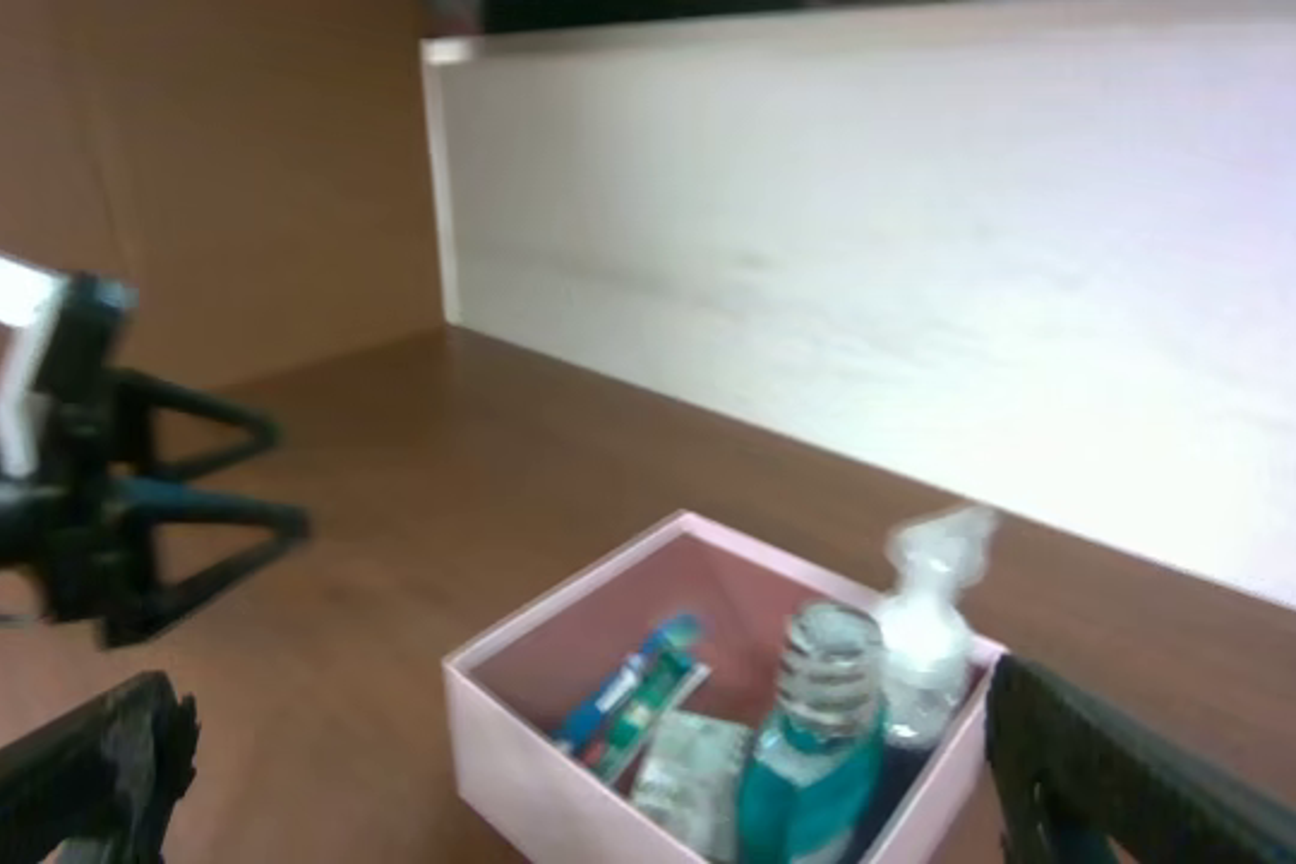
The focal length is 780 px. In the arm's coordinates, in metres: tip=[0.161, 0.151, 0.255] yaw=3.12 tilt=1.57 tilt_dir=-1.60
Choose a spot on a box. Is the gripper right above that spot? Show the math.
Box: at (697, 567)
Where the gripper would land: below the picture
Error right in the picture ≈ 0.084 m
Error up in the picture ≈ 0.338 m
Picture right, in the arm's axes = (cos(yaw), sin(yaw)) = (cos(3.12), sin(3.12)) = (-1.000, 0.022)
Picture up, in the arm's axes = (-sin(yaw), cos(yaw)) = (-0.022, -1.000)
Move = error right × picture right + error up × picture up = 0.084 × (-1.000, 0.022) + 0.338 × (-0.022, -1.000) = (-0.091, -0.336) m
Target = tip + move = (0.161, 0.151) + (-0.091, -0.336) = (0.070, -0.185) m
Length of the move = √((-0.091)² + (-0.336)²) = 0.348 m
Lined up (within 0.02 m)? 0.348 ≥ 0.02, so no
